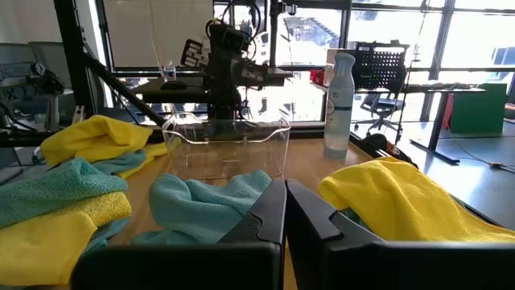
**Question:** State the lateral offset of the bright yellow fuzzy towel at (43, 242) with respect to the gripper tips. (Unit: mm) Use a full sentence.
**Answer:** Measured left/right from the fingertips, the bright yellow fuzzy towel at (43, 242) sits 249mm to the left.

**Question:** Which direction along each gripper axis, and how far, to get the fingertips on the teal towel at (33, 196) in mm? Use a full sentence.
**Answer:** Seen from the gripper's frame, the fingertips reach the teal towel at (33, 196) by moving 290mm to the left, 114mm down and 177mm forward.

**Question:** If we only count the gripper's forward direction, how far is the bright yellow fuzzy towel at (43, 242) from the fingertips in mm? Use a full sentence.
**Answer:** Along where the gripper points, the separation between its tips and the bright yellow fuzzy towel at (43, 242) is 131mm.

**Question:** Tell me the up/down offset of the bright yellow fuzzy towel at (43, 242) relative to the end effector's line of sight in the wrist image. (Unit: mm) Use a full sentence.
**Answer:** Relative to where the jaws point in the wrist view, the bright yellow fuzzy towel at (43, 242) is 142mm down.

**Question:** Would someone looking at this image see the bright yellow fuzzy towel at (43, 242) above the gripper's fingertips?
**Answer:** No.

